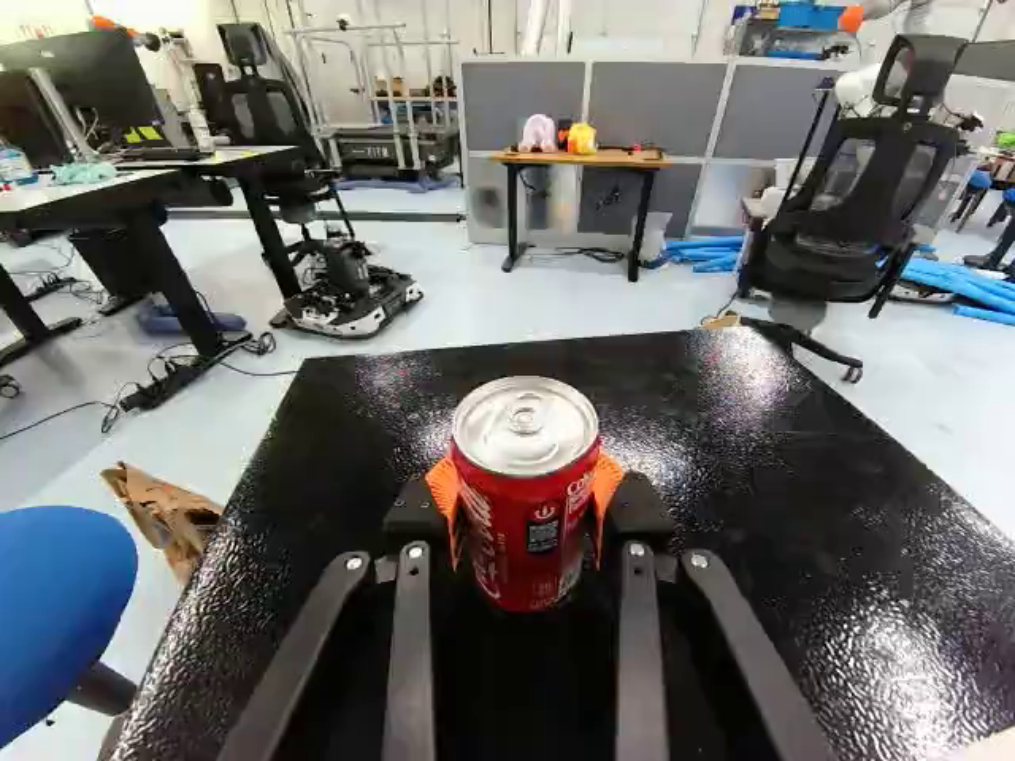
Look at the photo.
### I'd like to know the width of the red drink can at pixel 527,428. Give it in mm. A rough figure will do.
Approx. 49 mm.

